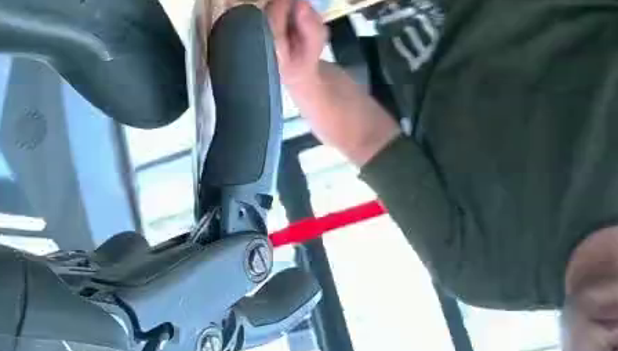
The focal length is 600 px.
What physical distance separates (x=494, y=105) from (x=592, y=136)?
0.116 meters

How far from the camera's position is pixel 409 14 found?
2.855 ft

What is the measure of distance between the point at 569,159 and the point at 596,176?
1.34 inches

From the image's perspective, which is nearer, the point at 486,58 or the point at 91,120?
the point at 486,58

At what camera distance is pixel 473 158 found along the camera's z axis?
32.23 inches

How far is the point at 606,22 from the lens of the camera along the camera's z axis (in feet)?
2.644

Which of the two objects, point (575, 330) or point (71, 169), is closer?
point (575, 330)

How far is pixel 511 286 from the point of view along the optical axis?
80.4 centimetres

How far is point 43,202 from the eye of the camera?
4.166 feet

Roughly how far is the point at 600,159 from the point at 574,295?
0.162 metres

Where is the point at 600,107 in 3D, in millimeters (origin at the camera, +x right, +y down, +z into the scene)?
(341, -83, 766)

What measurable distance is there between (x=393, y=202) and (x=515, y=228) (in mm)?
151

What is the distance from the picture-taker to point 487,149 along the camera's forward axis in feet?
2.661

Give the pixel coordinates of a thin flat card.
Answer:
(207, 25)

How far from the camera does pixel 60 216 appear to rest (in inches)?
49.11

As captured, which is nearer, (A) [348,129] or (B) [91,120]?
(A) [348,129]

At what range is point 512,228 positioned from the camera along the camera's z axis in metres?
0.798

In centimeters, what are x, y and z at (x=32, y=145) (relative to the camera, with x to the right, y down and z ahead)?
(-63.5, -6.6, 129.1)
